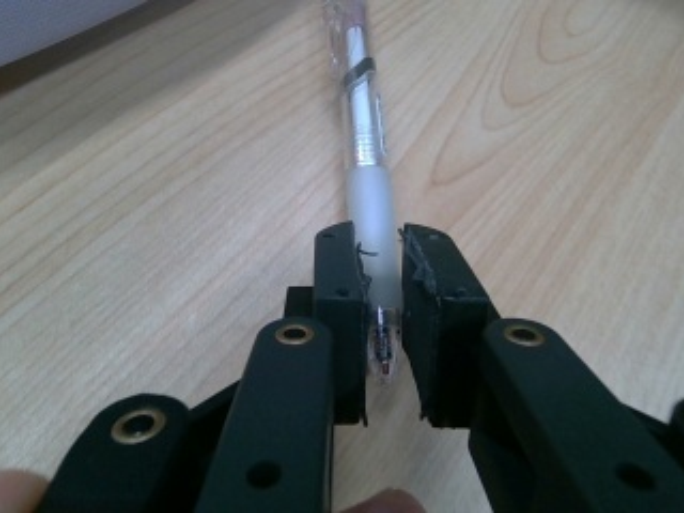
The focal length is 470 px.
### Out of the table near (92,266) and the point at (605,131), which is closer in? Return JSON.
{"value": "table near (92,266)"}

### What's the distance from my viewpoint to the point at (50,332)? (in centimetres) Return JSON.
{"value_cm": 10.4}

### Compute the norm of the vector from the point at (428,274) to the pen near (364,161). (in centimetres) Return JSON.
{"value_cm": 4.2}

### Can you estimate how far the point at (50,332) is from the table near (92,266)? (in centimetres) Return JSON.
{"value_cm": 1.8}

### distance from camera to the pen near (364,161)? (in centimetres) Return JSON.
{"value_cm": 11.4}

